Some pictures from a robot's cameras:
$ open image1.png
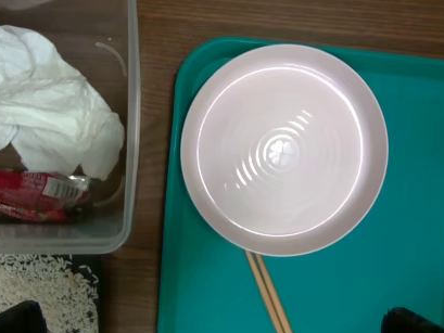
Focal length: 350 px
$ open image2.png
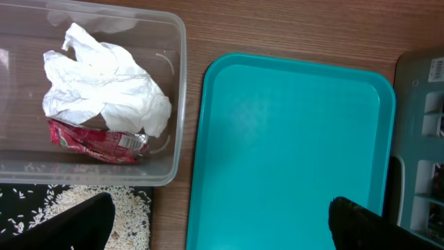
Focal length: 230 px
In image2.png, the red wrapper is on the left.
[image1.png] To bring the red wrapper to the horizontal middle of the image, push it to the right.
